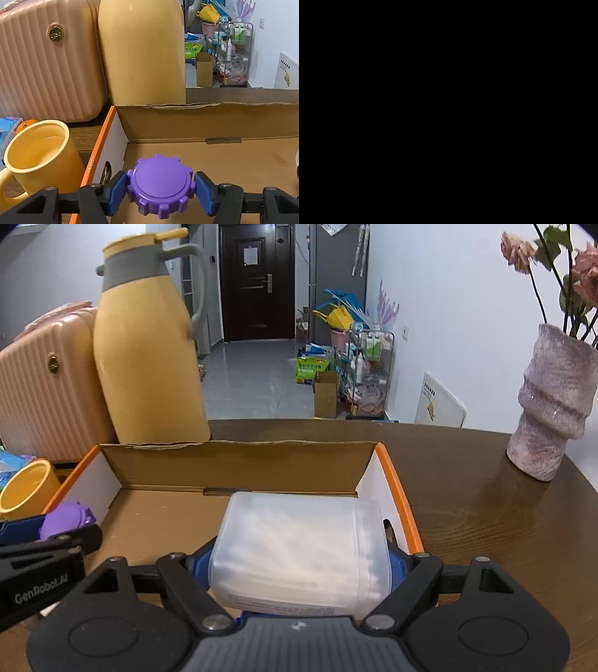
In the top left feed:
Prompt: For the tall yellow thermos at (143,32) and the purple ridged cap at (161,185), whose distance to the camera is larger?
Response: The tall yellow thermos

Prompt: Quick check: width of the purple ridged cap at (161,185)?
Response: Around 4.7 cm

